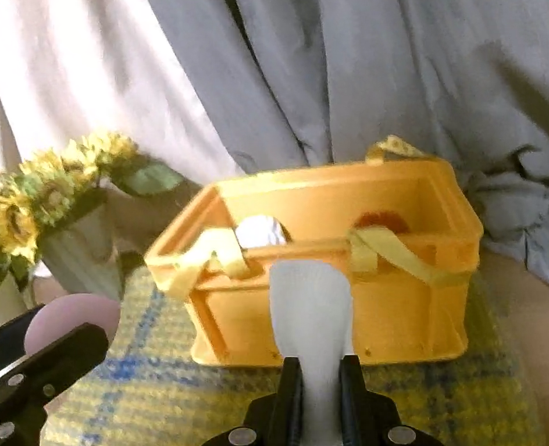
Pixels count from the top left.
pixel (x=128, y=166) further than 30 in from cam
Reply YES or NO. NO
Which is nearer to the camera, would you say: pixel (x=518, y=58) or pixel (x=32, y=214)? pixel (x=518, y=58)
how far pixel (x=247, y=241) from the point at (x=311, y=314) 12.5 in
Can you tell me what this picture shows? A yellow-orange bin with pale yellow straps and a couple of items inside sits on a plaid cloth, with yellow flowers to the left, curtains behind, and black gripper parts in the foreground.
At what distance from the camera does the point at (x=311, y=314) appear? 4.8 in
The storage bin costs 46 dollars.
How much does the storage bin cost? It costs 46 dollars.
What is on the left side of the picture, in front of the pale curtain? It's a bunch of yellow flowers that look like sunflowers, with green leaves.
